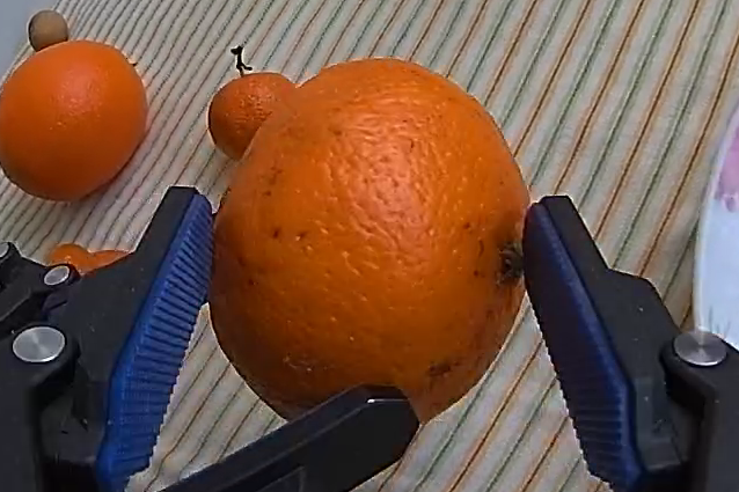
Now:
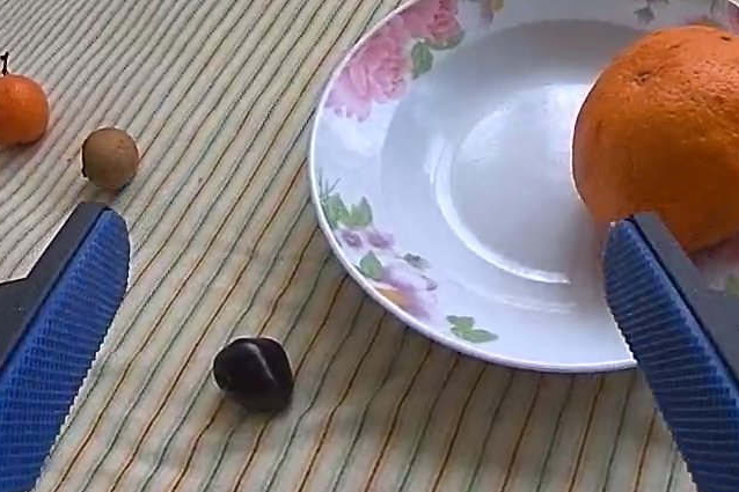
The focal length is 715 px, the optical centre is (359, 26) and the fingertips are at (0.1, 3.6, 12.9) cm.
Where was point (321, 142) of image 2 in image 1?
[711, 262]
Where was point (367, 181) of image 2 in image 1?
out of view
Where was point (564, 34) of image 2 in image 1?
out of view
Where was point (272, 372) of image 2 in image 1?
out of view
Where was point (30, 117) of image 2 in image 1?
[285, 131]
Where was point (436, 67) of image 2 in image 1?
out of view
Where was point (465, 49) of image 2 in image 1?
out of view
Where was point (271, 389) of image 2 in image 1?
out of view
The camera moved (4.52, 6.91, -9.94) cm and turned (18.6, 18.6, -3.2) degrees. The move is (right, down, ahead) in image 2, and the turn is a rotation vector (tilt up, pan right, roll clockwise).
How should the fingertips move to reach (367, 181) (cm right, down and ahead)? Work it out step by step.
Match in image 1: out of view, so can't triangulate
Depth ≈ 23.8 cm
Right of the camera = (x − centre x) × depth / focal length = (367 − 359) × 23.8 / 715 = 0.3 cm
Down from the camera = (y − centre y) × depth / focal length = (181 − 26) × 23.8 / 715 = 5.2 cm
Offset = (right, down, depth) − fingertips = (0.3, 5.2, 23.8) − (0.1, 3.6, 12.9) = (0.2, 1.6, 10.9) cm
Between the fingers? no
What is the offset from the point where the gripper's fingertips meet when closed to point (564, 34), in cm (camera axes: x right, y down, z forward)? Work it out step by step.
Match in image 1: out of view, so can't triangulate
Depth ≈ 28.2 cm
Right of the camera ≈ 8.3 cm
Down from the camera ≈ 0.3 cm
Offset = (right, down, depth) − fingertips = (8.3, 0.3, 28.2) − (0.1, 3.6, 12.9) = (8.2, -3.3, 15.3) cm
Between the fingers? no
